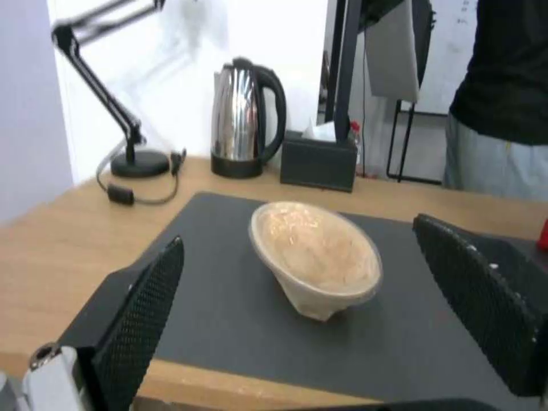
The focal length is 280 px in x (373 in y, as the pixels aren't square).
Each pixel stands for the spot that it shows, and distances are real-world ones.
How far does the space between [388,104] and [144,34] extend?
8.547ft

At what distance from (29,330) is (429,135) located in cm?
314.4

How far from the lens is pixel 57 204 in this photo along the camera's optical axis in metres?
0.524

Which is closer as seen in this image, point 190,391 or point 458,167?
point 190,391

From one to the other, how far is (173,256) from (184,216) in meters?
0.446

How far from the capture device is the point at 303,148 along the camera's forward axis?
2.373ft

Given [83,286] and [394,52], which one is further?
[394,52]

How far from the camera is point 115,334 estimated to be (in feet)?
0.236

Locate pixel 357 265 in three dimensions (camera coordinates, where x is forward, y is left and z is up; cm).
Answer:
(35.4, -10.5, -5.2)

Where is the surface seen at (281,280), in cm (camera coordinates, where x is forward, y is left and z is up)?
(30.6, -0.8, -5.8)

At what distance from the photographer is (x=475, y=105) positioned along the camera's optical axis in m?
1.030

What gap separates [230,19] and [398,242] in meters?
0.639

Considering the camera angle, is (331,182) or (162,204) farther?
(331,182)

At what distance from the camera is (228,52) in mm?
815

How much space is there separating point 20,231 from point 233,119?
1.481 ft

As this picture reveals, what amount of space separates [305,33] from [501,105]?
72.5 centimetres

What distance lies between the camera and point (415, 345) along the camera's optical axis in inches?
12.20

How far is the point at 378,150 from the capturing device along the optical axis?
2999 millimetres

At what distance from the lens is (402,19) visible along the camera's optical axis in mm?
1483

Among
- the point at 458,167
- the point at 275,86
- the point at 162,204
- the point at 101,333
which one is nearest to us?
the point at 101,333

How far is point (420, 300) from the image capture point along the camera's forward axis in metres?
0.377

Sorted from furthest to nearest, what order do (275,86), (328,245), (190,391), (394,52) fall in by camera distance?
(394,52) > (275,86) > (328,245) > (190,391)

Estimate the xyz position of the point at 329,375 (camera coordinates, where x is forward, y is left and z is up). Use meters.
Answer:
(0.270, -0.053, -0.120)
